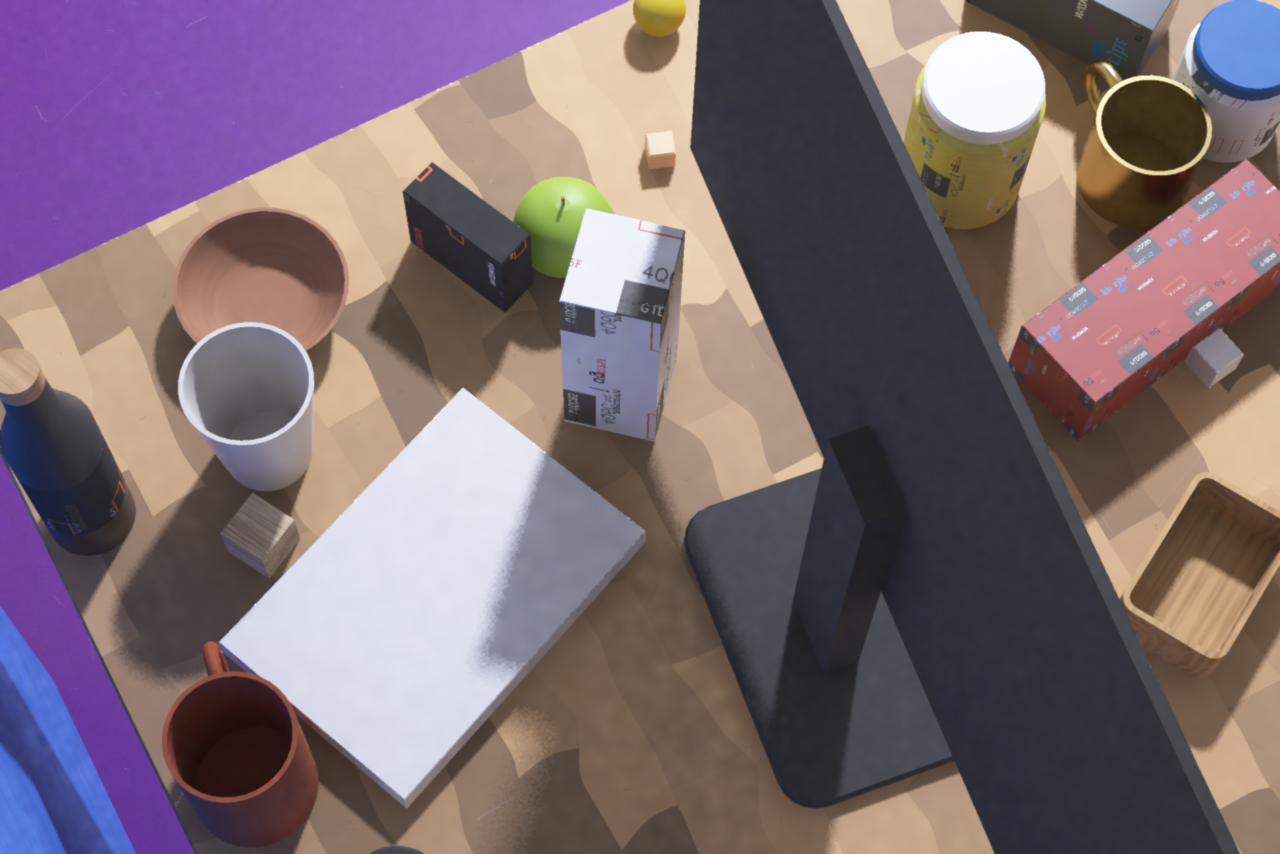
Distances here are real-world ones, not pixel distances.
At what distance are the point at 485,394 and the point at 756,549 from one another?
221 millimetres

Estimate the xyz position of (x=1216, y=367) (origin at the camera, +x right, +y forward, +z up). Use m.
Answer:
(0.399, 1.627, 0.041)

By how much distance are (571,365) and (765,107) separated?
281 mm

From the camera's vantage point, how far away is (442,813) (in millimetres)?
1520

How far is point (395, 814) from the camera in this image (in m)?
1.519

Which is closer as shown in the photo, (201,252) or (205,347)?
(205,347)

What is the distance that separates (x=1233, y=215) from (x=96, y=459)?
78.6 cm

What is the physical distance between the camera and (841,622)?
4.788 feet

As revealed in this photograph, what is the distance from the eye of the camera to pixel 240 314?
5.438 ft

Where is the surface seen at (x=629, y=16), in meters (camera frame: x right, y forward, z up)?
(-0.008, 1.766, 0.308)

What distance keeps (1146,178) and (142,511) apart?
2.392 ft

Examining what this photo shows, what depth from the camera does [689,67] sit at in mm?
1749

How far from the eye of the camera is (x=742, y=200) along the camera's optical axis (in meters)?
1.460

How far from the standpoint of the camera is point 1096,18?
1702mm

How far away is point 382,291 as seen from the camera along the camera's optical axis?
1.671m

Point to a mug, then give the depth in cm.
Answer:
(1144,141), 172.4 cm

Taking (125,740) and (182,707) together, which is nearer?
(182,707)

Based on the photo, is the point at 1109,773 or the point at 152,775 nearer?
the point at 1109,773
